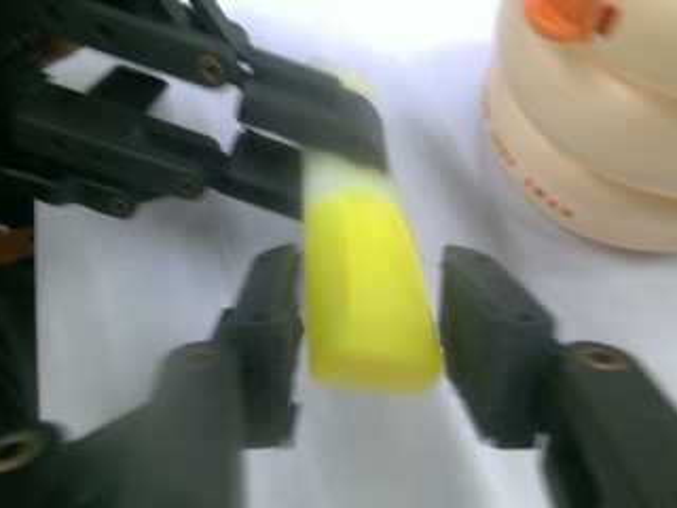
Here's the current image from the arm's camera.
**Would a 40 mm slot accommodate the yellow cap at (369, 286) widthwise?**
yes

